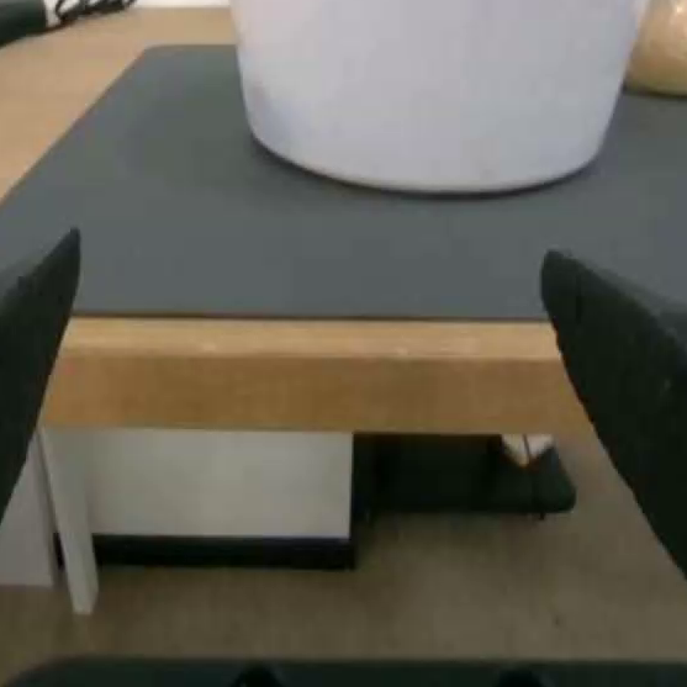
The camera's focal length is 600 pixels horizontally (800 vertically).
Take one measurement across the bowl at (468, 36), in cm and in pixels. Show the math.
Physical size ≈ 18.0 cm
Edges: (235, 27), (632, 43)
Size in pixels = √((632 - 235)² + (43 - 27)²) = 397 px
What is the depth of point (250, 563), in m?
1.11
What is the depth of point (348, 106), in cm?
25.9
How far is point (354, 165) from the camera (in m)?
0.27
